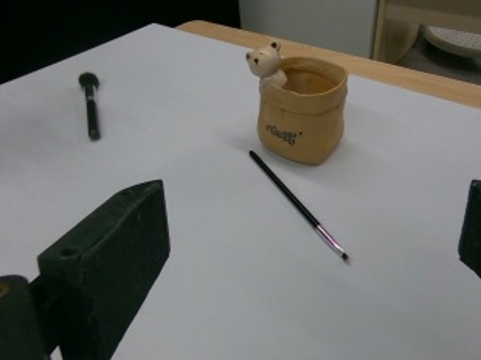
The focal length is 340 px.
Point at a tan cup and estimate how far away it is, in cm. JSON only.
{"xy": [301, 107], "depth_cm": 27.6}
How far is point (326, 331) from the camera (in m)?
0.209
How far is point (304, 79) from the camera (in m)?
0.329
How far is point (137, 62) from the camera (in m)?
0.509
